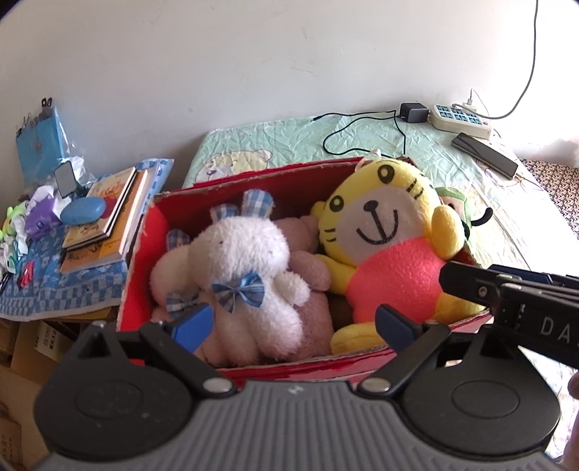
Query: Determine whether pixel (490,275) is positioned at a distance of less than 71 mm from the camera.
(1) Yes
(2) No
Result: 2
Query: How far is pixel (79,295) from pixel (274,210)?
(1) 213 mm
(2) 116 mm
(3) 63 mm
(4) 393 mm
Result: 4
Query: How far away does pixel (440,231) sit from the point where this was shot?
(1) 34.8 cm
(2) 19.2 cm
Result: 2
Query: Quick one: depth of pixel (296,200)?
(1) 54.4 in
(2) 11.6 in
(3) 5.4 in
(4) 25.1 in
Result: 2
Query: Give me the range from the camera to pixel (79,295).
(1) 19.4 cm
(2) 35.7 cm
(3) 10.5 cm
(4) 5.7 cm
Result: 2
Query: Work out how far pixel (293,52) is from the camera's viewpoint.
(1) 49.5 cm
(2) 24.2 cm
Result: 1
